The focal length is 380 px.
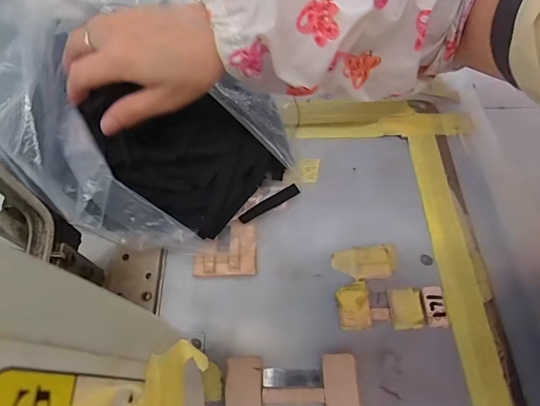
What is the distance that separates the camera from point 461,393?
240mm

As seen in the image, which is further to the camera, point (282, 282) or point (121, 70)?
point (282, 282)

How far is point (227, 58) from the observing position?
23.9cm

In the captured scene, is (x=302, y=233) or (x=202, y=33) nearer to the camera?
(x=202, y=33)

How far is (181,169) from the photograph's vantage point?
0.308 m

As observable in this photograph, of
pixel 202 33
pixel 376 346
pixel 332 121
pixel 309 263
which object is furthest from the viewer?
pixel 332 121

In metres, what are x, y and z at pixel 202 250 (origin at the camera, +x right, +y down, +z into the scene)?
(-0.051, 0.036, 0.286)

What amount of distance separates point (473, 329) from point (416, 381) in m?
0.053

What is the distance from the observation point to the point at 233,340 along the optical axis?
0.260 meters

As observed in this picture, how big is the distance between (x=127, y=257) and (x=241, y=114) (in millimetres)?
145

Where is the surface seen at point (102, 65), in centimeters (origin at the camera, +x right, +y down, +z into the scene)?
(-10.7, -8.8, 24.0)

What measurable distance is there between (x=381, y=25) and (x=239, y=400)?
265 millimetres

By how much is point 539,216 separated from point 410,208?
0.343ft

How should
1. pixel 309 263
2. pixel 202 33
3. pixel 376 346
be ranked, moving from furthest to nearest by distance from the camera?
pixel 309 263
pixel 376 346
pixel 202 33

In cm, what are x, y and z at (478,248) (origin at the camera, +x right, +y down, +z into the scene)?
(15.7, 3.4, 28.4)

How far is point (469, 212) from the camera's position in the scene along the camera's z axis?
0.987 ft

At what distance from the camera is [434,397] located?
9.44 inches

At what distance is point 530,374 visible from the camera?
245 mm

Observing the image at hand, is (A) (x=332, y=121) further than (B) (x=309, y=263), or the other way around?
(A) (x=332, y=121)

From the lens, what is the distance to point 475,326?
25.5cm

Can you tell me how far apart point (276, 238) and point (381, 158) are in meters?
0.119

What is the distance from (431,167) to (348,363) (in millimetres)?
176

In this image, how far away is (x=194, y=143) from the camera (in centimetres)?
31.1
